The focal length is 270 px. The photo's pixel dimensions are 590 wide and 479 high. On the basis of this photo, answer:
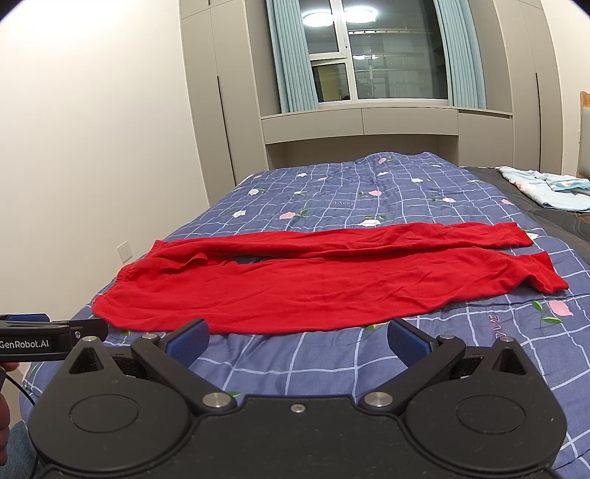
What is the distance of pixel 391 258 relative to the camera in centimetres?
42.5

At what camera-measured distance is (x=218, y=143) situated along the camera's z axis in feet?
6.121

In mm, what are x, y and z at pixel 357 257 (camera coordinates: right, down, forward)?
(94, 7, 448)

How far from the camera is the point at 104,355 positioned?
66 millimetres

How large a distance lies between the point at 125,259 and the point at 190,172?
0.855 metres

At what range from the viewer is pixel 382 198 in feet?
2.507

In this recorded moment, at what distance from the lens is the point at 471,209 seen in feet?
1.865

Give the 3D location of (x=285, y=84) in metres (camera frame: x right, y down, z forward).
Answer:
(-0.113, -1.375, 1.952)

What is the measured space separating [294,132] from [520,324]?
177.1 centimetres

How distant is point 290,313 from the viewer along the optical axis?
1.157 feet

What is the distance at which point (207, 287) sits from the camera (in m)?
0.429

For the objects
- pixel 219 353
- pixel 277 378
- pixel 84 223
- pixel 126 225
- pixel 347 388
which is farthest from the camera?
pixel 126 225

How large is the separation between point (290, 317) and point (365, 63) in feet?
8.236

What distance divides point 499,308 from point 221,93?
79.68 inches

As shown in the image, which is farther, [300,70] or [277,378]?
[300,70]

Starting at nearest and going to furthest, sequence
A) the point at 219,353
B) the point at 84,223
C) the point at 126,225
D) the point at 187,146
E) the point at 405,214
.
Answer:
1. the point at 219,353
2. the point at 405,214
3. the point at 84,223
4. the point at 126,225
5. the point at 187,146

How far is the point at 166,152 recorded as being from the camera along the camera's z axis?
1.575m

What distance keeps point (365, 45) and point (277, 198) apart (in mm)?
2120

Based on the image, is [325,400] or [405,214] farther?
[405,214]

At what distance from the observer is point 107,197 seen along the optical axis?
1151 millimetres

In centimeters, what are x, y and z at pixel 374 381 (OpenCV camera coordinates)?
(6.9, 11.8, 23.0)

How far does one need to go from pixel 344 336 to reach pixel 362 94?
243.5 cm

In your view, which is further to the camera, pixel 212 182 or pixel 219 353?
pixel 212 182
